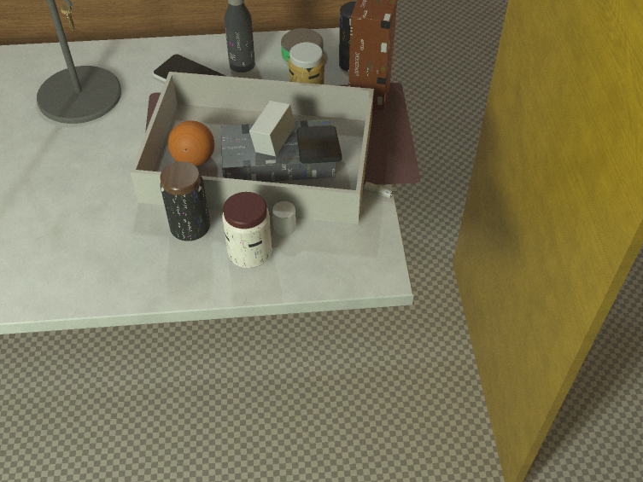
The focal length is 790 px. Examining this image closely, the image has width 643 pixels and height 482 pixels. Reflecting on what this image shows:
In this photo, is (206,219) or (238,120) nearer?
(206,219)

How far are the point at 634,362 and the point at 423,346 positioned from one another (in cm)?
57.9

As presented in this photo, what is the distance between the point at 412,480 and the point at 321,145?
1010mm

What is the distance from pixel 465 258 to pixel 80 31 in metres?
1.162

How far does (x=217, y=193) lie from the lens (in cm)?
131.9

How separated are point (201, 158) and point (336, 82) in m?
0.350

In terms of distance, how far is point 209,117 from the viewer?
1.496 metres

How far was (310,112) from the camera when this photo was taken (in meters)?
1.492

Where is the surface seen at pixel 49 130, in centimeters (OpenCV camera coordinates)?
(-50.7, -20.5, 147.8)

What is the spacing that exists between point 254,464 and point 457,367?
607 mm

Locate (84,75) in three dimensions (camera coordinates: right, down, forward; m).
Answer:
(-0.464, -0.325, 1.557)

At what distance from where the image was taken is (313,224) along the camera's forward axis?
133.5 centimetres

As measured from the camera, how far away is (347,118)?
149.2 centimetres

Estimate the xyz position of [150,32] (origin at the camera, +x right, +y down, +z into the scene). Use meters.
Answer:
(-0.403, -0.492, 1.874)

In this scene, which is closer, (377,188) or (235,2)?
(377,188)

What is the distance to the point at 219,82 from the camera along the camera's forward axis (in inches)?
57.62

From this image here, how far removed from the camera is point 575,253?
1.393m

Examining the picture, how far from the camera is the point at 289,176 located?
4.541ft

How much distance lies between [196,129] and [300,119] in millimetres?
221

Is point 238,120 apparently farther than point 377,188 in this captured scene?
Yes

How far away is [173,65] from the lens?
1.584 meters
